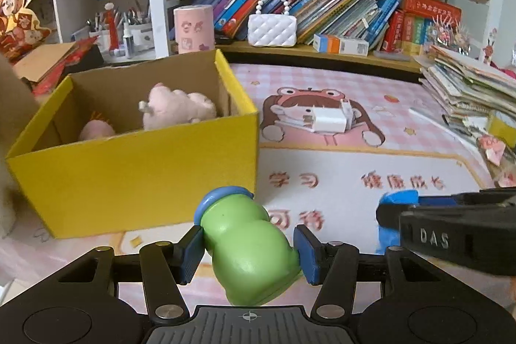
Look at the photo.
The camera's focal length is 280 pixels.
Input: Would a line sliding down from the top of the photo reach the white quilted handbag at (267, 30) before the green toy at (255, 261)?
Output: yes
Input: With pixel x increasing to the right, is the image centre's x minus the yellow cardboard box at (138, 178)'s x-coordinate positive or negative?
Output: positive
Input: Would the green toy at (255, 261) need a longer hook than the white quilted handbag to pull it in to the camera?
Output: no
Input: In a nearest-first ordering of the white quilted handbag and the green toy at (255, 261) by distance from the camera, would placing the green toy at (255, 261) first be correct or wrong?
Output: correct
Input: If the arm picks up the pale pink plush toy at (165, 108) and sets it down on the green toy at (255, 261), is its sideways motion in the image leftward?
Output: no
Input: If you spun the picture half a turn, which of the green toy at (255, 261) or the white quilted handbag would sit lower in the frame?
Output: the white quilted handbag
